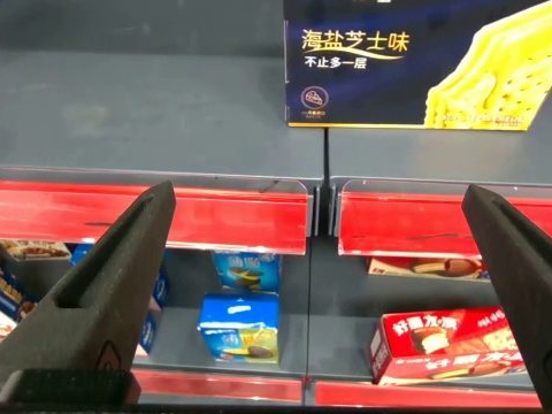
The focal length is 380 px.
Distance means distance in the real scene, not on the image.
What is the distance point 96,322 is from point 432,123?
0.781 feet

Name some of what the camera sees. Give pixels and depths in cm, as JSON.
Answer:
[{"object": "blue packet", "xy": [237, 326], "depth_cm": 46.1}, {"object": "red box", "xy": [446, 343], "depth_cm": 45.4}, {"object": "blue-and-yellow box", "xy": [435, 58], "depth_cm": 21.4}]

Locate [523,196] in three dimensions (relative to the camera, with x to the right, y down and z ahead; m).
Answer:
(0.150, -0.007, 0.219)

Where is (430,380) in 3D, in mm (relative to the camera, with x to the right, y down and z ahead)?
(212, 237, 503)

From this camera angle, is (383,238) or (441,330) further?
(441,330)

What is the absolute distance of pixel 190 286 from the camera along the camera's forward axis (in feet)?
2.07

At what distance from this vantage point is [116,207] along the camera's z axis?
24.0 cm

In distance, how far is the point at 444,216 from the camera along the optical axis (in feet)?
0.74

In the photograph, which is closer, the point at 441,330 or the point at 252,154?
the point at 252,154

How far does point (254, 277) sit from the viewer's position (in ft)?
1.87

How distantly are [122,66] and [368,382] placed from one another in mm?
495

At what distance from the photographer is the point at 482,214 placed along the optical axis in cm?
11.1

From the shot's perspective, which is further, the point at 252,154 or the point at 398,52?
the point at 252,154

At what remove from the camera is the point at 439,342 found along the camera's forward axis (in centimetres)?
45.6

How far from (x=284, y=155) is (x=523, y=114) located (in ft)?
0.52

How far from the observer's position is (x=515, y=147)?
0.782 ft

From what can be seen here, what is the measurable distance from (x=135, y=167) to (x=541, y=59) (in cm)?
25.3

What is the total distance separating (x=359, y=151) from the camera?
0.24 meters
